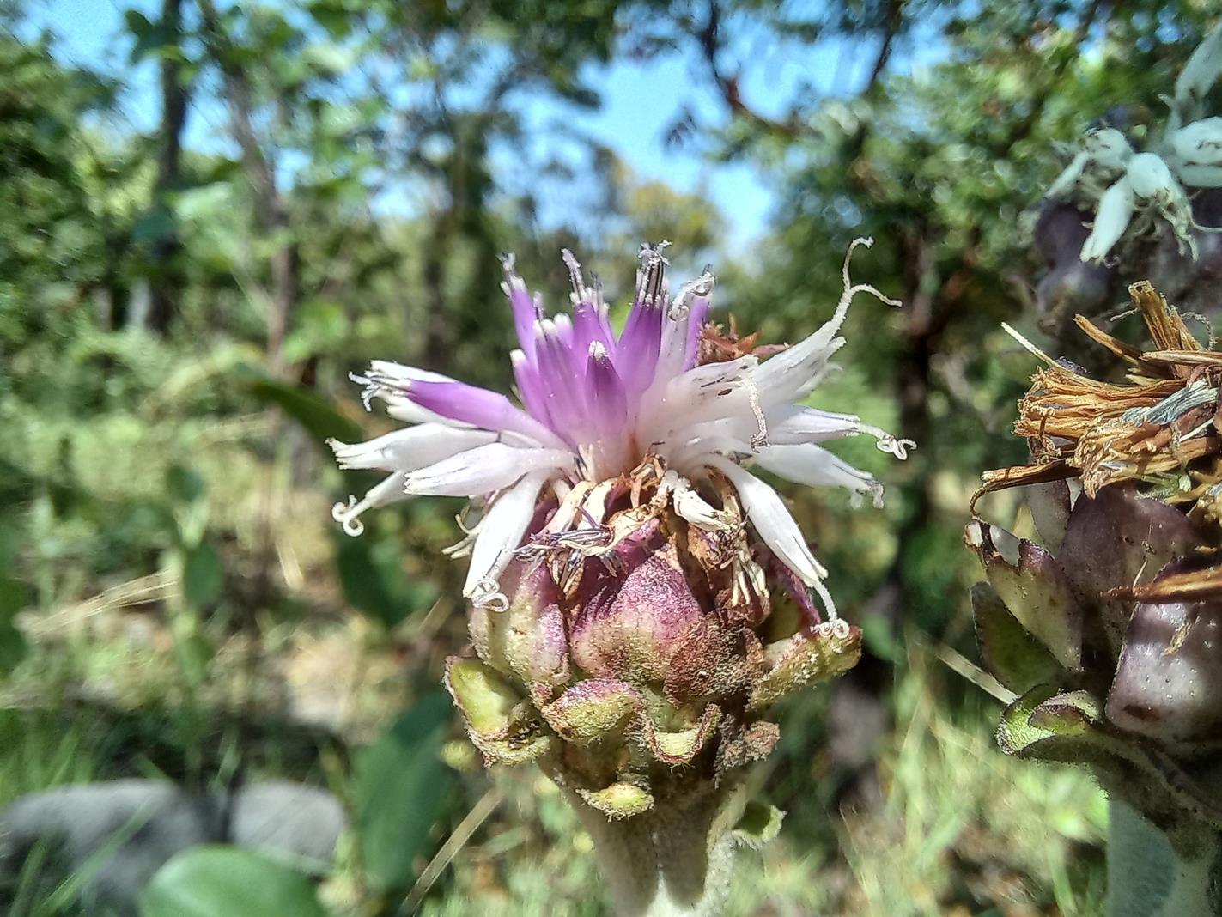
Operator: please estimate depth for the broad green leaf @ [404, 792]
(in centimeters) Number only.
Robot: 46.7
